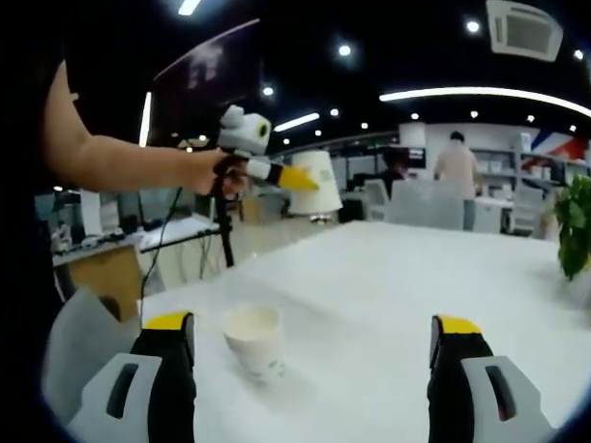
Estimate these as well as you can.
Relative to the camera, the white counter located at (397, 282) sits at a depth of 18.2 in.
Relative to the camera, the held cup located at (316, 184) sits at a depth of 10.6 in.
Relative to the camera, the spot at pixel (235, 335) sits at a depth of 7.7 in.
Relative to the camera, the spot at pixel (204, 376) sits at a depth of 8.8 in.
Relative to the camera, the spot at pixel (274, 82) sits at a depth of 121.0 in.
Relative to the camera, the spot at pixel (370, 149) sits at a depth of 201.0 in.
